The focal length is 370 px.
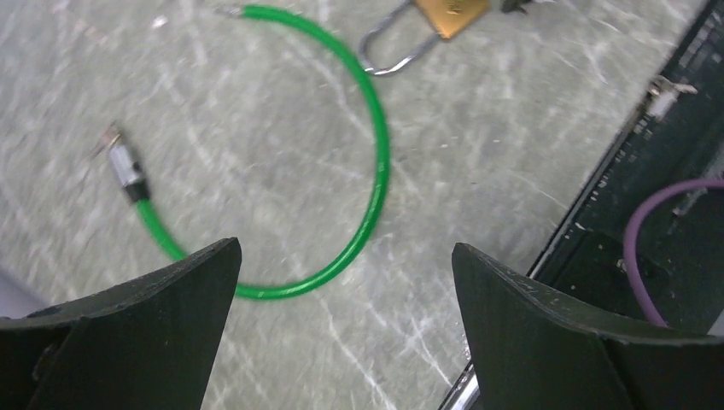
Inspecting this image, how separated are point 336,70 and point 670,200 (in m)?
0.30

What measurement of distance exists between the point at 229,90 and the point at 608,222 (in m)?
0.36

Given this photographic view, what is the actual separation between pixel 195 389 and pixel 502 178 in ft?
0.93

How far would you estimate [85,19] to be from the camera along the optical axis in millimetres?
392

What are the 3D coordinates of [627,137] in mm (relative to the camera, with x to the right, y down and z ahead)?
(220, -57, 301)

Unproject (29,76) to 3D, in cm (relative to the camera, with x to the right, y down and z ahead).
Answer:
(-36.9, -14.5, 40.6)

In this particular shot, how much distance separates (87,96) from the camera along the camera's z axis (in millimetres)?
393

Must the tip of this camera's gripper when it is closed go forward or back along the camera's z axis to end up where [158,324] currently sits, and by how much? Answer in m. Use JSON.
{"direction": "back", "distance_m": 0.059}

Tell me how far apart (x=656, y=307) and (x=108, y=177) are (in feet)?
1.73

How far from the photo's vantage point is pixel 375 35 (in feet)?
1.11

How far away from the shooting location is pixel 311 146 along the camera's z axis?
34.9cm

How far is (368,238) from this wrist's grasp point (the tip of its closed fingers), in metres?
0.19

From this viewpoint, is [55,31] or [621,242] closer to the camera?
[621,242]

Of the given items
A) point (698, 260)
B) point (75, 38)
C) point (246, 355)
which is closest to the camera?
point (698, 260)

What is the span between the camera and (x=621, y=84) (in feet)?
0.99

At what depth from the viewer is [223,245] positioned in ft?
0.44

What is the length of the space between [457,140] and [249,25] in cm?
23.0

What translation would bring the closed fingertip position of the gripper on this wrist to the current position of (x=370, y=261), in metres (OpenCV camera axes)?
(0.015, 0.033, 0.191)

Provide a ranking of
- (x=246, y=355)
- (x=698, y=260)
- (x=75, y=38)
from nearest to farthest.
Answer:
(x=698, y=260)
(x=246, y=355)
(x=75, y=38)

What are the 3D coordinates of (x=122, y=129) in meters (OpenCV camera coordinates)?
(-0.252, -0.082, 0.385)

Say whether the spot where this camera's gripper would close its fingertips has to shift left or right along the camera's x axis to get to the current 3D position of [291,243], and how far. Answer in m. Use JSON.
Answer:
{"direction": "left", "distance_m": 0.060}

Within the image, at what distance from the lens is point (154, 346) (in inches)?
3.51

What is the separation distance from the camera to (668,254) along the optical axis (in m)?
0.29

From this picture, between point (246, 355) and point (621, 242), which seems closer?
point (621, 242)

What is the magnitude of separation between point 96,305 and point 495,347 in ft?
0.33

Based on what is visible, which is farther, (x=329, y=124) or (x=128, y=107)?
(x=128, y=107)

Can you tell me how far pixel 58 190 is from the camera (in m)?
0.40
